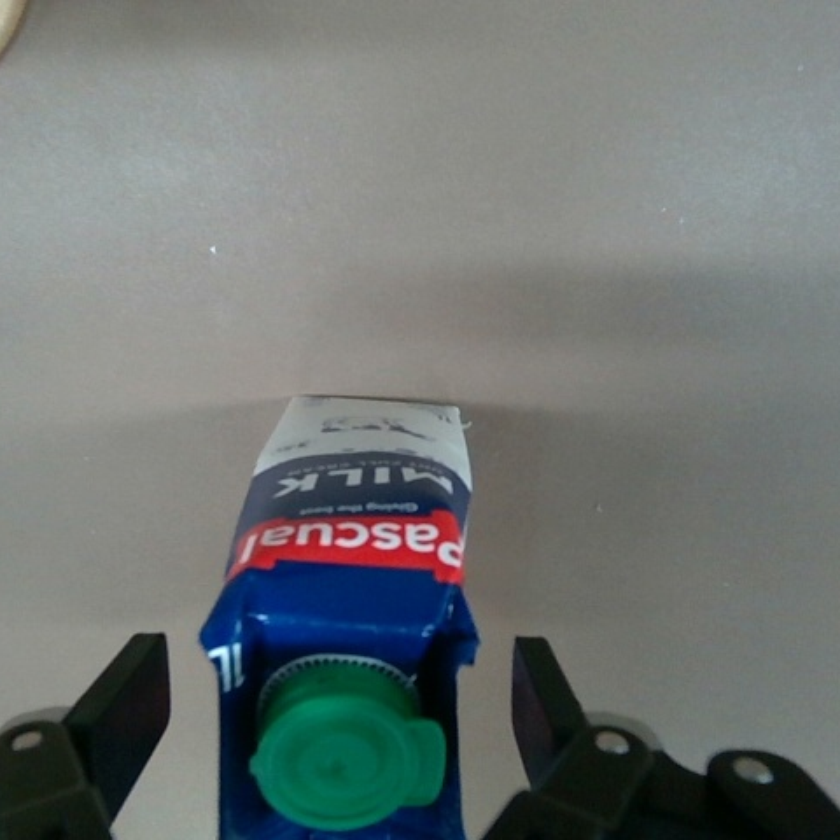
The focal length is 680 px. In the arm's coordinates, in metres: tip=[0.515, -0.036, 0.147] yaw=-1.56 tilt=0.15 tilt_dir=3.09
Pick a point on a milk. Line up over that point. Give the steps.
Milk: at (349, 560)
Spot straight below the gripper: (339, 683)
Offset right in the image ≈ 0.005 m
Offset up in the image ≈ 0.041 m
Image right, in the arm's axes = (cos(yaw), sin(yaw)) = (cos(-1.56), sin(-1.56)) = (0.011, -1.000)
Image up, in the arm's axes = (-sin(yaw), cos(yaw)) = (1.000, 0.011)
Move = offset right × image right + offset up × image up = 0.005 × (0.011, -1.000) + 0.041 × (1.000, 0.011) = (0.041, -0.005) m
Target = tip + move = (0.515, -0.036) + (0.041, -0.005) = (0.556, -0.041) m
Length of the move = √(0.041² + (-0.005)²) = 0.041 m
Lined up before moving (within 0.02 m)? 0.041 ≥ 0.02, so no
